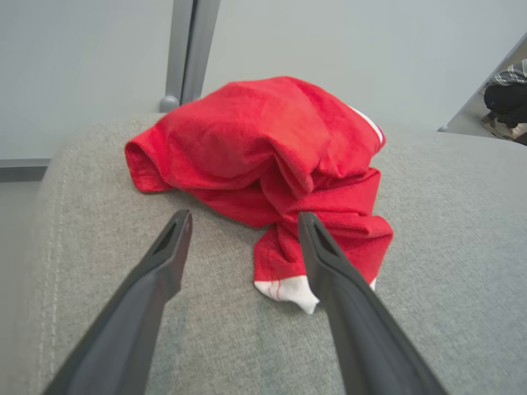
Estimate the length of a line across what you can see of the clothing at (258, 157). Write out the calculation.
Real span ≈ 15.3 cm
Edges: (192, 102), (381, 260)
Span in the image = √((381 − 192)² + (260 − 102)²) = 246 px
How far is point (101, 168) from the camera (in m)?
0.226
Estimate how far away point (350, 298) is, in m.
0.070
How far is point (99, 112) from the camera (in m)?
0.526
